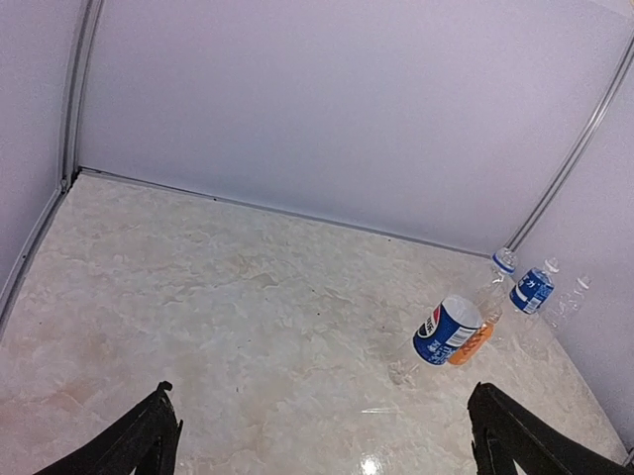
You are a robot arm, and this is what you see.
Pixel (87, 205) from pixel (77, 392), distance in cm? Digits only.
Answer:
31.2
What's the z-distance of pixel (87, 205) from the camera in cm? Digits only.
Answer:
46.3
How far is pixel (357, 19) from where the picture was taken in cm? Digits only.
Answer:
51.0
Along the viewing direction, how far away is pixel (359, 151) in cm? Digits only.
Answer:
68.0
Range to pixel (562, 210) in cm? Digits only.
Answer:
87.7
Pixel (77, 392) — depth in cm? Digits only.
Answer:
26.1
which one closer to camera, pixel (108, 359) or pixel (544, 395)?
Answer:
pixel (108, 359)
